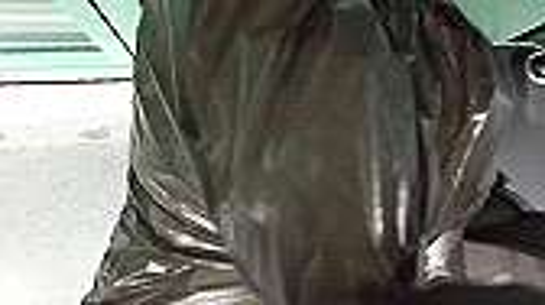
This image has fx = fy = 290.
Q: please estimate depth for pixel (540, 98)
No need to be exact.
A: Around 55 centimeters.
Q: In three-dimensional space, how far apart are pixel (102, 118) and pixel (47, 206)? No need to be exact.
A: Roughly 26 centimeters.
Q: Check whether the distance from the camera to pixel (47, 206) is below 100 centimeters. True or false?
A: True.
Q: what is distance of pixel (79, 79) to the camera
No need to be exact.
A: Looks like 77 centimeters.
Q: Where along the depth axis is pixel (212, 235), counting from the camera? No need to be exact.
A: Depth: 14 centimeters.
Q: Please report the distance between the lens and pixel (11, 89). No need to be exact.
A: It's 76 centimeters away.
